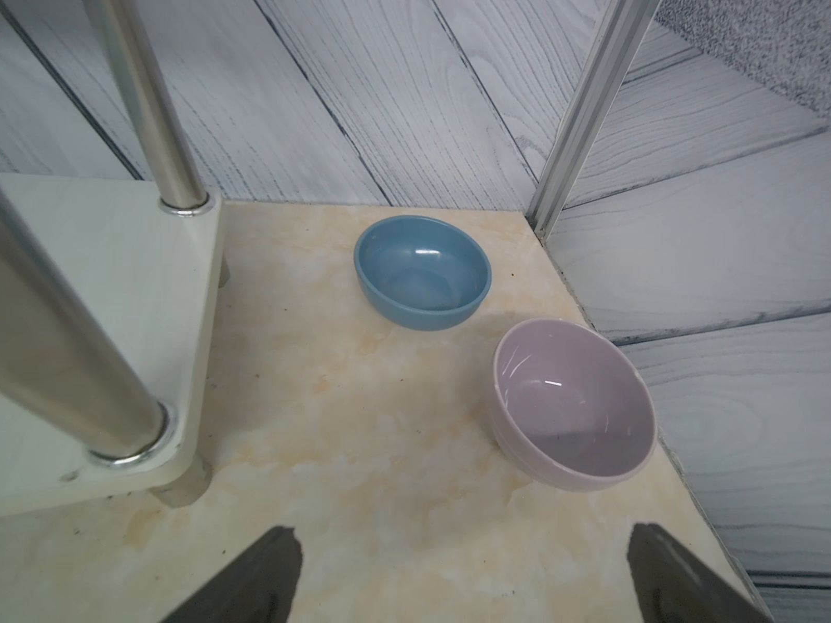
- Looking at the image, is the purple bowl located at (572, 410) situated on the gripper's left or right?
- right
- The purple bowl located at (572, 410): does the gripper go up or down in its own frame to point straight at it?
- down
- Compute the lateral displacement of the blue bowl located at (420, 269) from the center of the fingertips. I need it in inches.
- 1.8 in left
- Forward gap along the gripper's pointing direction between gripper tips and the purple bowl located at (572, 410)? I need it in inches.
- ~5.8 in
